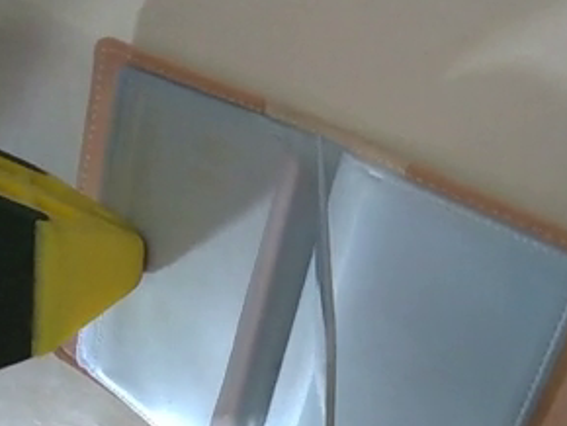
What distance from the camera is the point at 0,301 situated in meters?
0.183

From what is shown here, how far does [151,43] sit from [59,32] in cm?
3.9

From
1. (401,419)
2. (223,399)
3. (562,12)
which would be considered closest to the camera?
(562,12)

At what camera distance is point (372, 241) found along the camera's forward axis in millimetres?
174

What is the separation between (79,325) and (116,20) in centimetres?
8.8

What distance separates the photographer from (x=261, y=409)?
19.7 cm

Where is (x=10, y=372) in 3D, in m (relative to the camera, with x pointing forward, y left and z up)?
(0.282, 0.100, -0.059)

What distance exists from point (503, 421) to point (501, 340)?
0.018m

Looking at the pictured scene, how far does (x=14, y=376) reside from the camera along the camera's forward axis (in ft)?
0.919

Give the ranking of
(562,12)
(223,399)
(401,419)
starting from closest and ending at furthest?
(562,12)
(401,419)
(223,399)

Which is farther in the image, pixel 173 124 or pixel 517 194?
pixel 173 124

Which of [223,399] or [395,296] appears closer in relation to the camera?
[395,296]

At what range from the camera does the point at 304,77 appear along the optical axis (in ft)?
0.624

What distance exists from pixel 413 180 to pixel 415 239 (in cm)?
1.3

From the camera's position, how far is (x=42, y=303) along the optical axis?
7.38 inches

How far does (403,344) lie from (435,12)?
0.073 metres

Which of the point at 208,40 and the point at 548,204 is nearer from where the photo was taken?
the point at 548,204

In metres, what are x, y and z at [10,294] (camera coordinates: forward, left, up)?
(0.184, 0.064, -0.019)

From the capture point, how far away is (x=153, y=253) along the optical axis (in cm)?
21.5

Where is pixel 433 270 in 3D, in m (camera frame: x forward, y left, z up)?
(0.166, -0.033, -0.013)

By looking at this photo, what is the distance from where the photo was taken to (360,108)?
0.597 feet

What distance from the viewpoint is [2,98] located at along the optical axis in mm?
261
